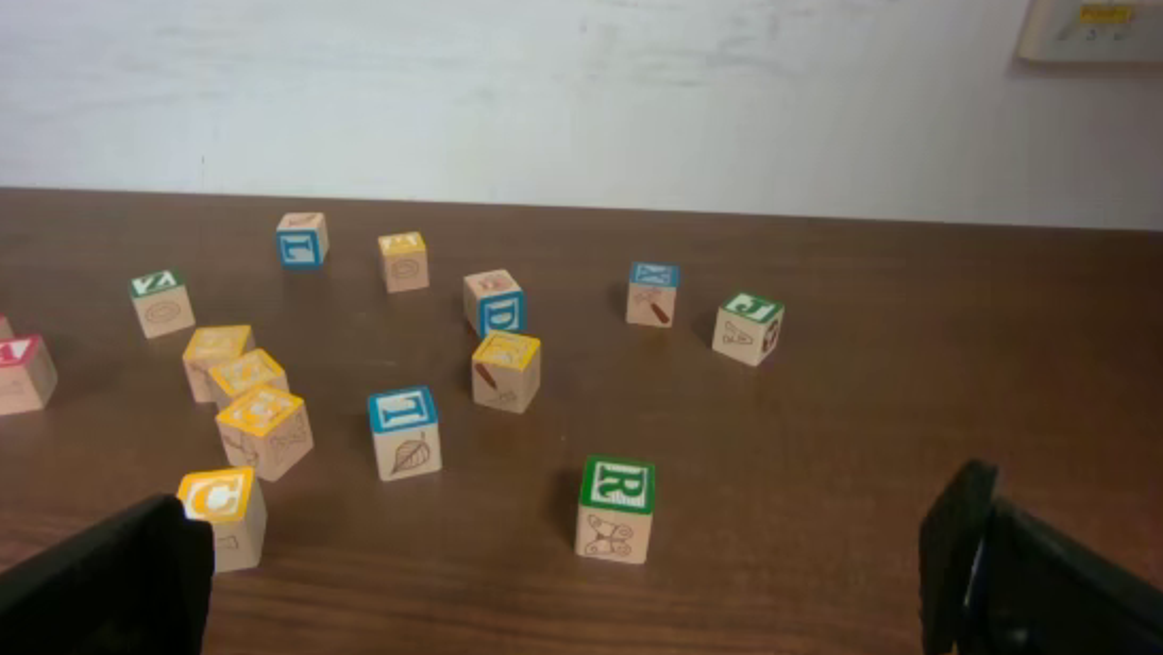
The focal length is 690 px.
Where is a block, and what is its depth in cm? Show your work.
Position in the image: (617, 479)
Edges: (608, 560), (623, 459)
Apparent size = √((623 − 608)² + (560 − 459)²) = 102 px
Physical size ≈ 4.2 cm
Depth = focal length × physical size / apparent size = 690 × 4.2 / 102 = 28.4 cm
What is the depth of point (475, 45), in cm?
57.4
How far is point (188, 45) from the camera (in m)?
0.588
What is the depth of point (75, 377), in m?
0.406
